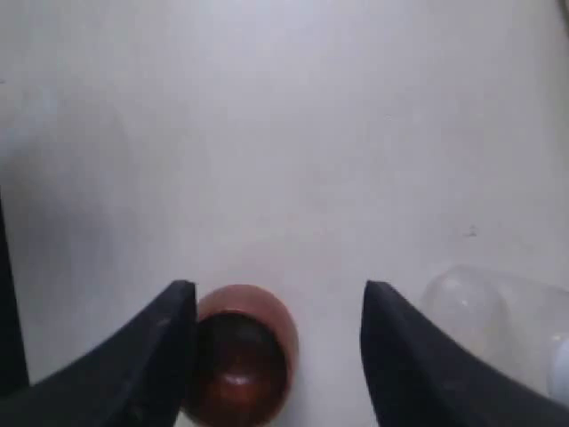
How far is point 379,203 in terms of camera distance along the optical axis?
12.31 inches

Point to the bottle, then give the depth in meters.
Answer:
(484, 311), 0.305 meters

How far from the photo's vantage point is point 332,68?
12.60 inches

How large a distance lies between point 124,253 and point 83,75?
13.6cm

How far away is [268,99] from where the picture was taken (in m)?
0.321

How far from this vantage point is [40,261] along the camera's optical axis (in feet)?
1.047

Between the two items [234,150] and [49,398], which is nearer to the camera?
[49,398]

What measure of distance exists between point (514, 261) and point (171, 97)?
0.270 metres

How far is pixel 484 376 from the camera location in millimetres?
75

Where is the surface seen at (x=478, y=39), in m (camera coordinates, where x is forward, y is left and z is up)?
(0.317, -0.140, 0.111)

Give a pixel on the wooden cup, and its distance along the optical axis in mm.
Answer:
[244,357], 299 mm

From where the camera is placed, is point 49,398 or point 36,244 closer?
point 49,398

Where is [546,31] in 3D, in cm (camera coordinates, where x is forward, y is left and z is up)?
(31.5, -18.7, 11.6)

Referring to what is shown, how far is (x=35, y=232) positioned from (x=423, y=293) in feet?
0.923

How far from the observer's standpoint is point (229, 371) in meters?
0.299

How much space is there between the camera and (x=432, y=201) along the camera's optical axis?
1.020ft

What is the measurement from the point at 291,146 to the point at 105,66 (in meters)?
0.150

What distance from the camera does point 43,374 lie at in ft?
1.028
